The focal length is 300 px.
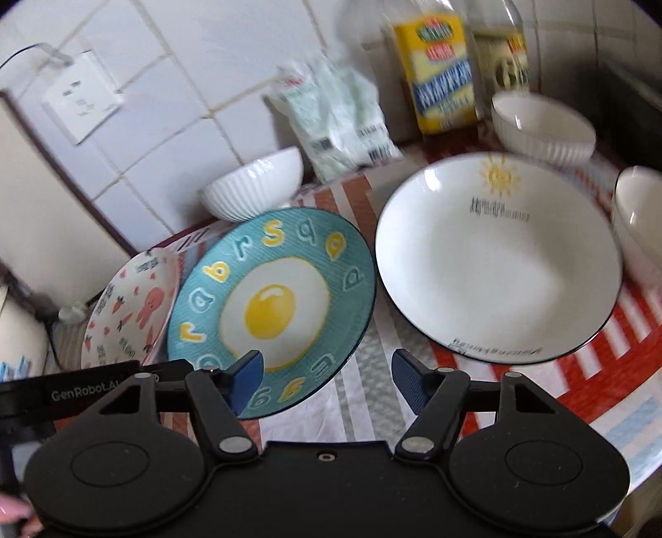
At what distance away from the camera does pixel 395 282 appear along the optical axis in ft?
0.70

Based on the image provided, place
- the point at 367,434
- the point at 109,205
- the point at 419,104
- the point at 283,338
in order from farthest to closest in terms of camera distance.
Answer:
the point at 109,205, the point at 419,104, the point at 283,338, the point at 367,434

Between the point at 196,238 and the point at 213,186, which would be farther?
the point at 196,238

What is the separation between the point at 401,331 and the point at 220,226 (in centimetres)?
27.6

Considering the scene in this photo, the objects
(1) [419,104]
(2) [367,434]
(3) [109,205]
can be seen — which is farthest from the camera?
(3) [109,205]

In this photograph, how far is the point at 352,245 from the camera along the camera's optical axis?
251 mm

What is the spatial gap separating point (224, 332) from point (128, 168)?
262 mm

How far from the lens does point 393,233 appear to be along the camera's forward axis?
24.2 centimetres

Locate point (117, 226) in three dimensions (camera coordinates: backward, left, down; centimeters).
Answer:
(-38.7, 31.8, -9.2)

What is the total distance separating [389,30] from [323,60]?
84mm

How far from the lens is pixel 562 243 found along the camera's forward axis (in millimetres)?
197

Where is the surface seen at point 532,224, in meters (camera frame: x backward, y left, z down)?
(-0.220, -0.179, -0.054)

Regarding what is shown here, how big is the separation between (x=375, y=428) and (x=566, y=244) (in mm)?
209

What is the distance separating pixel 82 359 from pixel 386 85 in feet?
1.68

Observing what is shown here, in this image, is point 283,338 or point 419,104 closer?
point 283,338

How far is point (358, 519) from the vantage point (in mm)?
39

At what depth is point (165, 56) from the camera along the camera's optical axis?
0.23 m

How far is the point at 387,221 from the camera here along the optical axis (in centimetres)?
24.4

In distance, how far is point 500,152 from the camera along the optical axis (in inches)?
11.30

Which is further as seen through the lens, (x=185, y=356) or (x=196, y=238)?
(x=196, y=238)

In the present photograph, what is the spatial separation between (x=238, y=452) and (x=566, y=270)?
0.818 feet

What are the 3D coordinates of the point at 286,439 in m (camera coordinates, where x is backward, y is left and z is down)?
(-0.202, 0.028, 0.109)

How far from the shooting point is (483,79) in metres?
0.26
